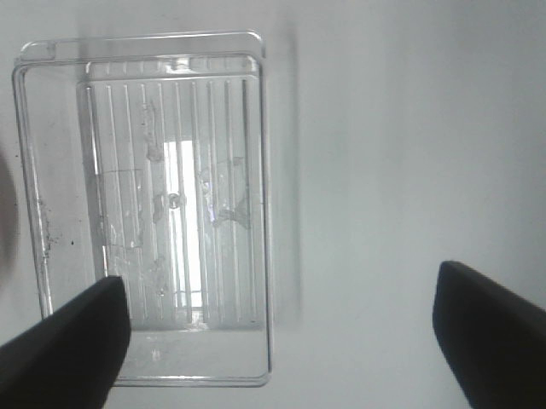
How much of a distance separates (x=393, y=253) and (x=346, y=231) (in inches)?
1.36

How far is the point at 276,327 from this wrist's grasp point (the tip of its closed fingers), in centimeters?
19.1

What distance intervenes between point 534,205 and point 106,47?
29.0 centimetres

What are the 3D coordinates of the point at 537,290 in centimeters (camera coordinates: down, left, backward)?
(6.7, -17.4, -28.3)

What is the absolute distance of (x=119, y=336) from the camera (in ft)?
0.370

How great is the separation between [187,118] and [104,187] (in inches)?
2.92

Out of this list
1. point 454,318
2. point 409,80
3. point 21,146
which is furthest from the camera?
point 21,146

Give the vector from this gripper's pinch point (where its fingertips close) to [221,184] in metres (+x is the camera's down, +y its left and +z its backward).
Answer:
(-0.034, 0.034, -0.163)

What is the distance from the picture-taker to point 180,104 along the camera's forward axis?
27.6 cm

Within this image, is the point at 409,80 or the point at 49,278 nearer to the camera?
the point at 409,80

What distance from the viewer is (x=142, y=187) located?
0.287m

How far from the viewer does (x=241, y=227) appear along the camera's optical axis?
287 millimetres

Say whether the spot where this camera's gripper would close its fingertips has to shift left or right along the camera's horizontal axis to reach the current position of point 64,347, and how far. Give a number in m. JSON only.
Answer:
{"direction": "left", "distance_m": 0.042}

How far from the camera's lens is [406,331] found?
0.294 m

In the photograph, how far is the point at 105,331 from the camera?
10.5 cm

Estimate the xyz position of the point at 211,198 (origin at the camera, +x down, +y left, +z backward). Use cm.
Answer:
(0.6, 4.1, -28.5)

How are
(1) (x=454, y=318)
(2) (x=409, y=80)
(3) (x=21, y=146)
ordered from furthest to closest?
1. (3) (x=21, y=146)
2. (2) (x=409, y=80)
3. (1) (x=454, y=318)

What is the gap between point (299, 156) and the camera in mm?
278

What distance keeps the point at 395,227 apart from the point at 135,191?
6.90 inches

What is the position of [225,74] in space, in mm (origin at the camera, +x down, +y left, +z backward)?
(-73, 30, -270)

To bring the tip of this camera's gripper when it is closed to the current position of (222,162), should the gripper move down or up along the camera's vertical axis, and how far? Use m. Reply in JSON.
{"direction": "up", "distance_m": 0.049}

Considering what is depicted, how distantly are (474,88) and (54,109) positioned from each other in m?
0.268

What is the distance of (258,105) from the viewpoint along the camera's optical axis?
0.274 m

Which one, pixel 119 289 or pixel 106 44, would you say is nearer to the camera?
pixel 119 289

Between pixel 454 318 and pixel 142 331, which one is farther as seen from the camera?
pixel 142 331

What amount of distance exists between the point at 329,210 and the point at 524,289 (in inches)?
5.42

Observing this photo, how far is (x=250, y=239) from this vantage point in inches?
11.30
